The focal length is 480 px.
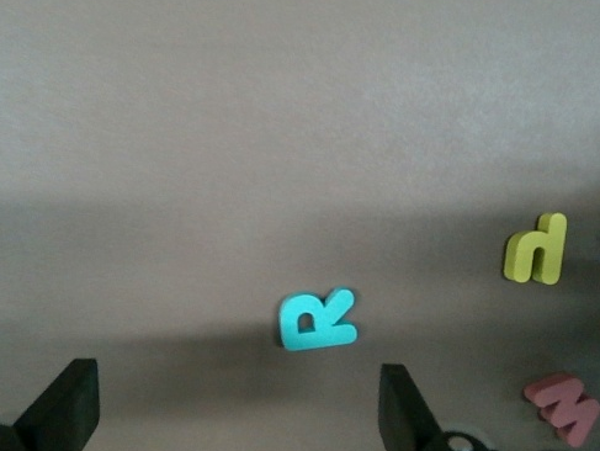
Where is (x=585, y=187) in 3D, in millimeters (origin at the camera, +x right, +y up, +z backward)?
(137, 18, -237)

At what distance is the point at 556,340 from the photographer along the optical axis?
243 millimetres

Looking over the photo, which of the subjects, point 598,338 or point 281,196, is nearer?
point 281,196

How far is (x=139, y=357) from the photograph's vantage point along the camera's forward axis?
21.5cm

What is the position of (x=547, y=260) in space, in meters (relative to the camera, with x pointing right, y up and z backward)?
(0.115, -0.016, -0.229)

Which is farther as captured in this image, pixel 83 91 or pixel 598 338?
pixel 598 338

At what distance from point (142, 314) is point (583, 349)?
214 millimetres

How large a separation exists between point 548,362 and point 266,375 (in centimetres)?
13.9

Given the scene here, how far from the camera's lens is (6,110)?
195mm

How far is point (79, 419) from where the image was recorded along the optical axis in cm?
13.4

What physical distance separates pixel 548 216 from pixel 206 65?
172mm

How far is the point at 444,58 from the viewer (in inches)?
8.65

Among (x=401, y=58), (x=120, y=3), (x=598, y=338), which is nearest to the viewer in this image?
(x=120, y=3)

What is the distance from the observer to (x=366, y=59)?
0.215 meters

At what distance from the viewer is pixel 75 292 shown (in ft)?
0.680

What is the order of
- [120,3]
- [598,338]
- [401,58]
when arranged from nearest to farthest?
[120,3], [401,58], [598,338]

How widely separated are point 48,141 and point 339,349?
0.529 ft

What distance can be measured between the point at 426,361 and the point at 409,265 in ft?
0.157

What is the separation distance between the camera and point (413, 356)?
0.767ft

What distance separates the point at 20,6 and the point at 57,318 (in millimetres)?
136

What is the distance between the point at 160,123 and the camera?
0.671 feet

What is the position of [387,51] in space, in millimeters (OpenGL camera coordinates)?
(39, 79, -215)

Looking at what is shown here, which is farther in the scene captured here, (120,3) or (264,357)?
(264,357)
